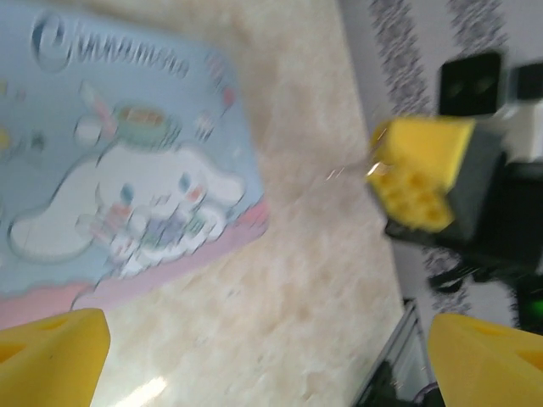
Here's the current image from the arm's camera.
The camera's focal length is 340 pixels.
Between the surface at [120, 295] and the surface at [370, 207], the one more in the foreground is the surface at [120, 295].
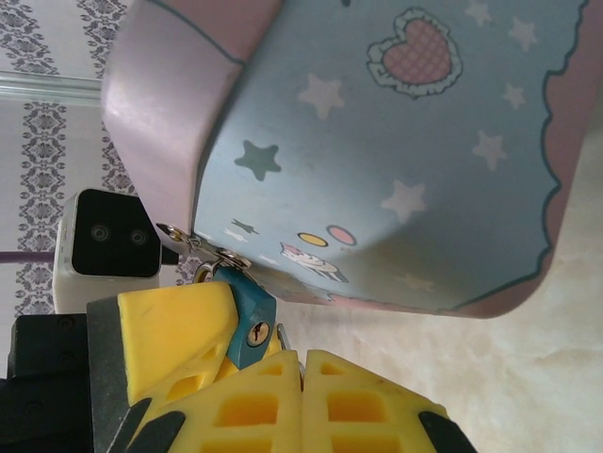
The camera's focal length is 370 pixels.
Between the surface at [44, 298] and the surface at [194, 427], the one more in the foreground is the surface at [194, 427].
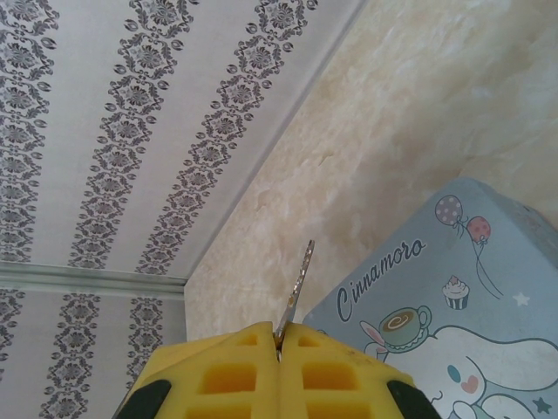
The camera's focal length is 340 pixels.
Between the surface at [445, 269] and the surface at [362, 96], the one more in the foreground is the surface at [445, 269].
